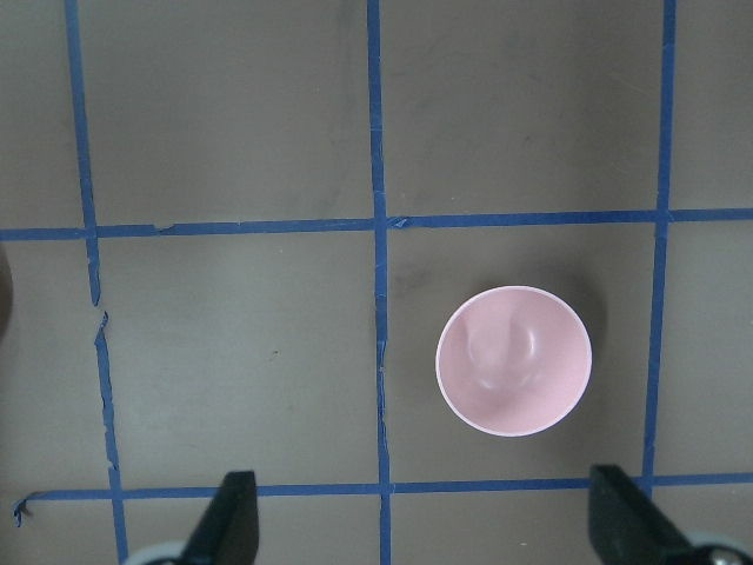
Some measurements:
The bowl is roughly 119 millimeters across.
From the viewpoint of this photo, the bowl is 470 millimeters away.
